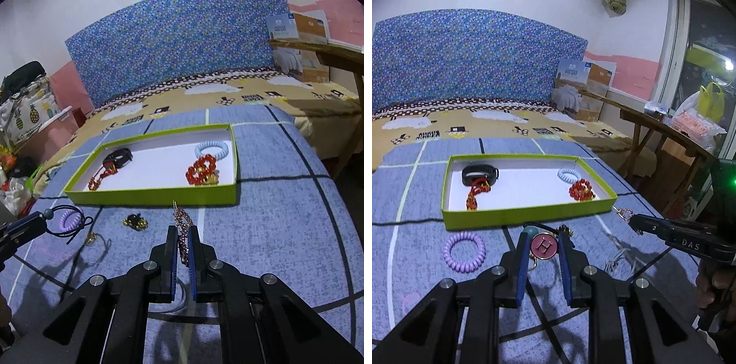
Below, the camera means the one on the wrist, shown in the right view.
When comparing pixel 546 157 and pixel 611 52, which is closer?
pixel 546 157

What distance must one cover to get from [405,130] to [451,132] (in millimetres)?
259

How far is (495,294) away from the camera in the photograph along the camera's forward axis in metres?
0.057

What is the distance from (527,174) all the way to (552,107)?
1.394 meters

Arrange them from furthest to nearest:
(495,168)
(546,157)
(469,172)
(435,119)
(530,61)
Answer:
(530,61), (435,119), (546,157), (495,168), (469,172)

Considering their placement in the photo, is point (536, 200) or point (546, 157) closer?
point (536, 200)

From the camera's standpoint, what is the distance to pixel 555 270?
182mm

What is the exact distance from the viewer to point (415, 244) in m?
0.148

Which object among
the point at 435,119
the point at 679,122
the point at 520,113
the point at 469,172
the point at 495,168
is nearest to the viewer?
the point at 469,172

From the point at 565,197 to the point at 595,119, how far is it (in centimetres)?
136.3

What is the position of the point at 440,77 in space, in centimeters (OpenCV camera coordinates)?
(-84.1, -82.2, 92.0)

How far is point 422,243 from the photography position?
0.153 meters

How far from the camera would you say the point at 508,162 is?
1.100 feet

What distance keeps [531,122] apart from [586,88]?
625mm

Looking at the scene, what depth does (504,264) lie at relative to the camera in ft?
0.259

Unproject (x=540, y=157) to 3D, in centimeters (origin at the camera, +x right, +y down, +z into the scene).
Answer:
(-2.7, -5.3, 36.3)

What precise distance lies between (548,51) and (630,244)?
5.389ft

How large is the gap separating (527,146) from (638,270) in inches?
15.26

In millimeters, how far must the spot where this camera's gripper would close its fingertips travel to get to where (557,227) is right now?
119

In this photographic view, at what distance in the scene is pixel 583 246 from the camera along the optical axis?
0.738 feet

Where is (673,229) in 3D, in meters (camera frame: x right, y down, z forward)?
(0.125, 0.046, 0.142)

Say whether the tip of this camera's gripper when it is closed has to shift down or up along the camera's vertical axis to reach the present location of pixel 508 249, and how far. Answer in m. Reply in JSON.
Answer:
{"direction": "down", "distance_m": 0.039}

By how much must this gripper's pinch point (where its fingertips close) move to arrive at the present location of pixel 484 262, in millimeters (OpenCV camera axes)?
(-70, 47, 40)

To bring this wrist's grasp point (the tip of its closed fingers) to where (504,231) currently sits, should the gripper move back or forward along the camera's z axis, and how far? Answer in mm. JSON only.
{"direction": "forward", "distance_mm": 84}

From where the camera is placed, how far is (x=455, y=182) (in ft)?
0.870

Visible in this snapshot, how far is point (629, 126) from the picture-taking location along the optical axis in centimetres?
131.8

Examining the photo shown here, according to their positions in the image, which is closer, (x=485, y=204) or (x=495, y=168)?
(x=485, y=204)
